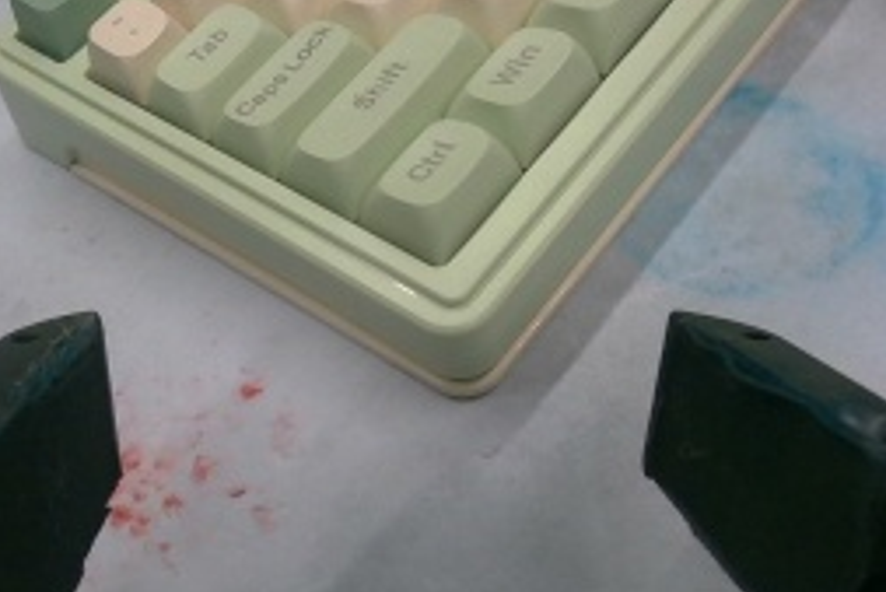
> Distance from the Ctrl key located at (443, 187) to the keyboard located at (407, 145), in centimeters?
1.6
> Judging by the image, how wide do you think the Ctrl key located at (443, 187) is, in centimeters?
2.3
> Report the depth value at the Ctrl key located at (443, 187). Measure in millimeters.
119
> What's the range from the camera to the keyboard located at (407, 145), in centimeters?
13.0
